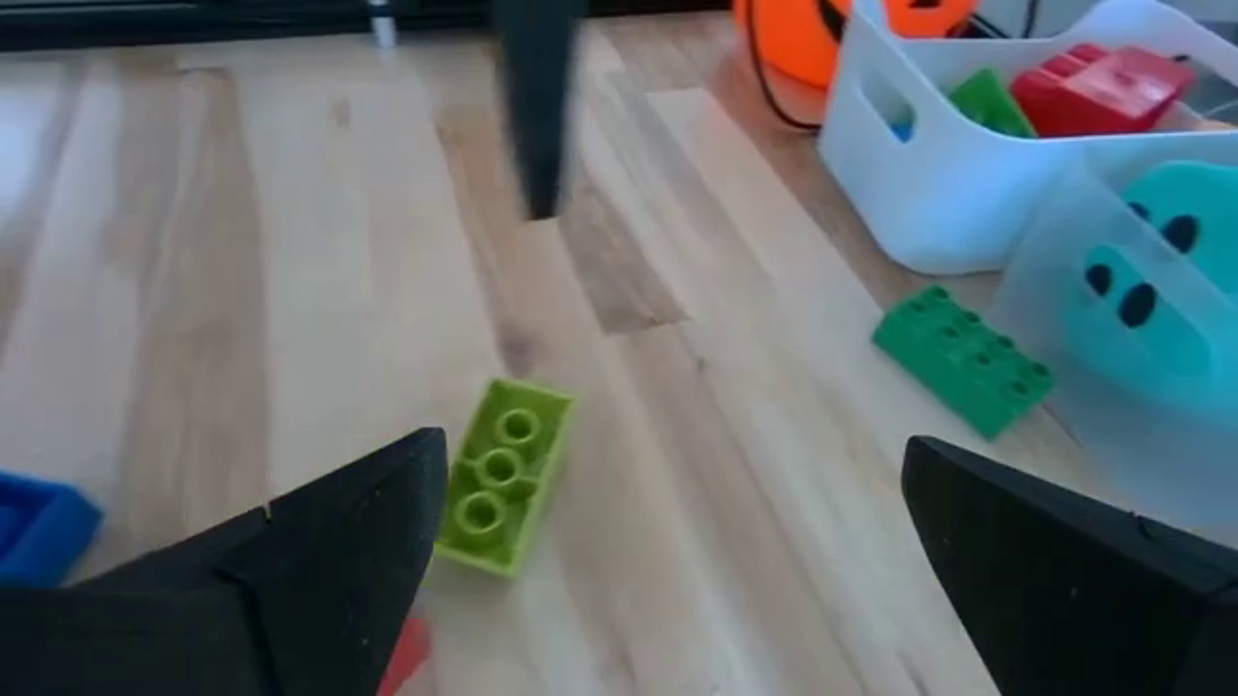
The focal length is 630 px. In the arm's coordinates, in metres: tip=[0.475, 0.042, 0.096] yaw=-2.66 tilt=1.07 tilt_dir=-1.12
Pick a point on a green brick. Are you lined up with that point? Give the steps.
Green brick: pixel (964, 360)
Where the gripper would land if it went straight down: (629, 642)
Gap right in the picture ≈ 0.133 m
Gap up in the picture ≈ 0.104 m
Picture right, in the arm's axes = (cos(yaw), sin(yaw)) = (cos(-2.66), sin(-2.66)) = (-0.886, -0.463)
Picture up, in the arm's axes = (-sin(yaw), cos(yaw)) = (0.463, -0.886)
Move = gap right × picture right + gap up × picture up = 0.133 × (-0.886, -0.463) + 0.104 × (0.463, -0.886) = (-0.070, -0.154) m
New position = tip + move = (0.475, 0.042) + (-0.070, -0.154) = (0.405, -0.112) m
Length of the move = √((-0.070)² + (-0.154)²) = 0.169 m
Lined up (within 0.02 m)? 0.169 ≥ 0.02, so no
